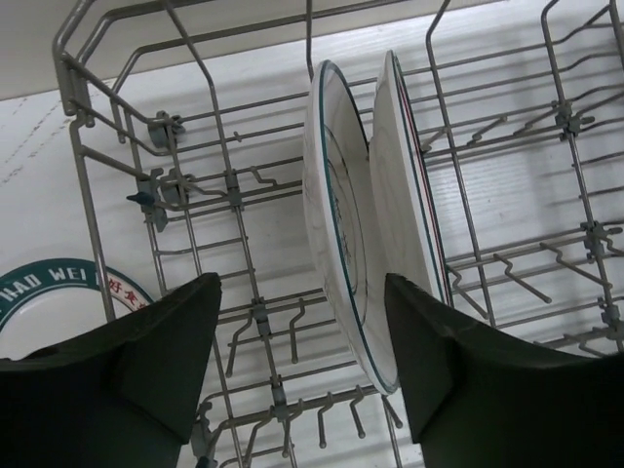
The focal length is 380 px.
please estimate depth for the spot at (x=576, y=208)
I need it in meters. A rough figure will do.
Approx. 0.37 m
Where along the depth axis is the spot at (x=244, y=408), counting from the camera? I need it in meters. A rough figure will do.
Approx. 0.36 m
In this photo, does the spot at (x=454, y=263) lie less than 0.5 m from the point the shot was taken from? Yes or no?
Yes
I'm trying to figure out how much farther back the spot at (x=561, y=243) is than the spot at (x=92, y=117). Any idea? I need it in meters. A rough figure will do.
Approx. 0.14 m
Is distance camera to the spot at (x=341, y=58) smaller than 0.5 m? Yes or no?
Yes
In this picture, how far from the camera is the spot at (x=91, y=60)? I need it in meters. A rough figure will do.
Approx. 0.31 m
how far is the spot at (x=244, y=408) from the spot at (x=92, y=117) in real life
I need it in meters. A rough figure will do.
Approx. 0.28 m
